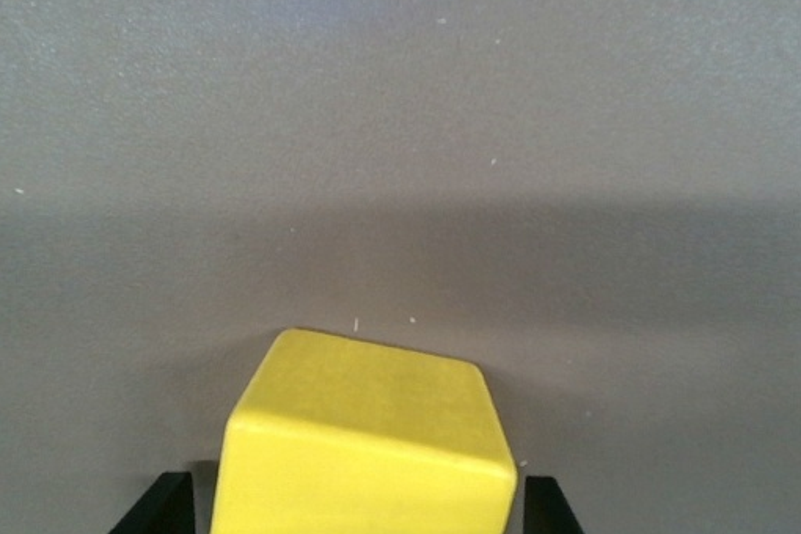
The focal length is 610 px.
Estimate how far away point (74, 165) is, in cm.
13.5
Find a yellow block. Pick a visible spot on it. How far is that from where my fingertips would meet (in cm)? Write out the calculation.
Where the fingertips would meet: at (364, 495), depth: about 16.4 cm
Yellow block: at (363, 495), depth: about 10.1 cm
Forward = object depth - fingertip depth = 10.1 - 16.4 = -6.3 cm
Right of the fingertips: about 0.4 cm
Down from the fingertips: about -2.3 cm
Distance = sqrt(forward^2 + right^2 + down^2) = sqrt((-6.3)^2 + 0.4^2 + (-2.3)^2) = 6.7 cm
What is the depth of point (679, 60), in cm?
13.3
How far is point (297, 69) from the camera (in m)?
0.13
